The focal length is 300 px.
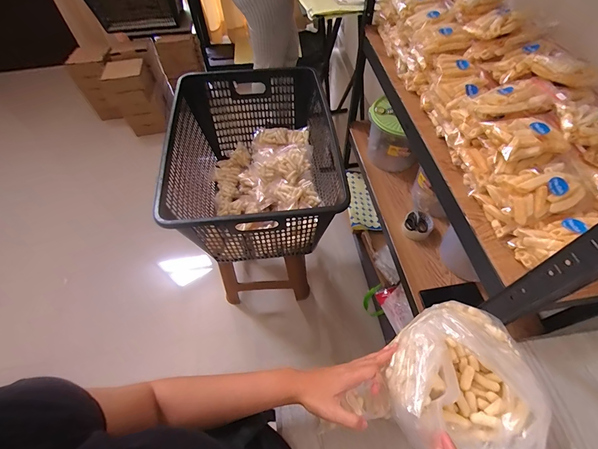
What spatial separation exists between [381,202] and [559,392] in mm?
683

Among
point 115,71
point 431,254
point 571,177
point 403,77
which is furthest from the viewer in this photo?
point 115,71

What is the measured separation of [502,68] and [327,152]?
483 millimetres

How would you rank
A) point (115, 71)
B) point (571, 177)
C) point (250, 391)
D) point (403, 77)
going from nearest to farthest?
point (250, 391) < point (571, 177) < point (403, 77) < point (115, 71)

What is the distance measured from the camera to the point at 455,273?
914 mm

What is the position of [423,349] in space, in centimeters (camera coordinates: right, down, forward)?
(15.7, 15.7, 38.0)

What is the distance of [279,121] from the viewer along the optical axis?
1.153m

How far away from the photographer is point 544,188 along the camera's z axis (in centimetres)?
47.3

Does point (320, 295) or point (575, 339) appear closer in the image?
point (575, 339)

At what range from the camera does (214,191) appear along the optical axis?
42.68 inches

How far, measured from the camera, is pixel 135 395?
35.6 cm

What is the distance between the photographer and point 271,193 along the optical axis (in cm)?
98.7

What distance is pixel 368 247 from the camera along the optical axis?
1.345 m

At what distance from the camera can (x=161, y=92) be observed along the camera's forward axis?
2399mm

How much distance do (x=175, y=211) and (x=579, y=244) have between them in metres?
0.750

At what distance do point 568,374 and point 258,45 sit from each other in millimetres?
1791

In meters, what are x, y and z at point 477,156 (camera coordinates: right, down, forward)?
(0.332, -0.126, 0.563)

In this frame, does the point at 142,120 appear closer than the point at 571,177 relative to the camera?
No

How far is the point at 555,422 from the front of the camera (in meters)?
0.455

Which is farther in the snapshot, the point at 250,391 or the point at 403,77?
the point at 403,77

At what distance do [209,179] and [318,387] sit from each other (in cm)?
84.7

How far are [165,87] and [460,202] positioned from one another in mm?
2539

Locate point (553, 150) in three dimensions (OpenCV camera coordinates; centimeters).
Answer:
(41.9, -12.2, 49.8)
